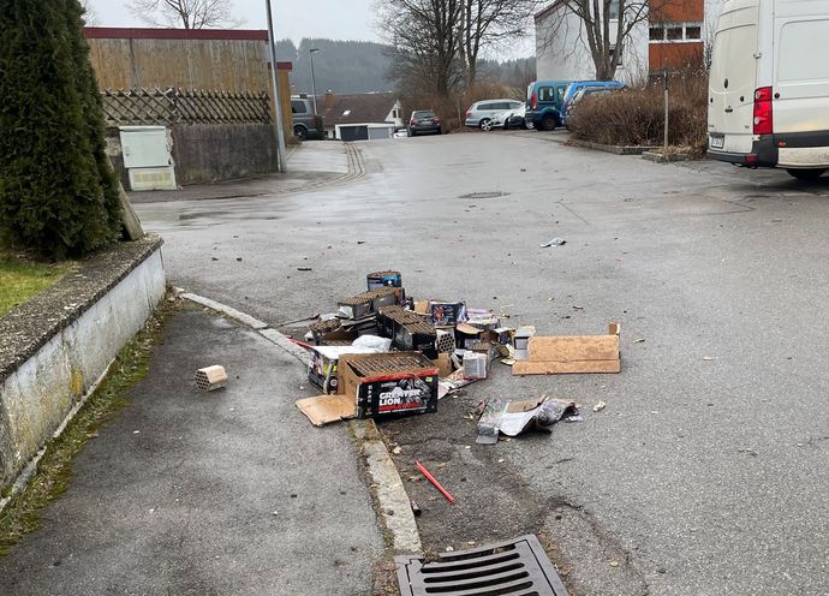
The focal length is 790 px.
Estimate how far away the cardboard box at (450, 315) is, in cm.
603.1
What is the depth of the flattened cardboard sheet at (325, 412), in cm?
475.0
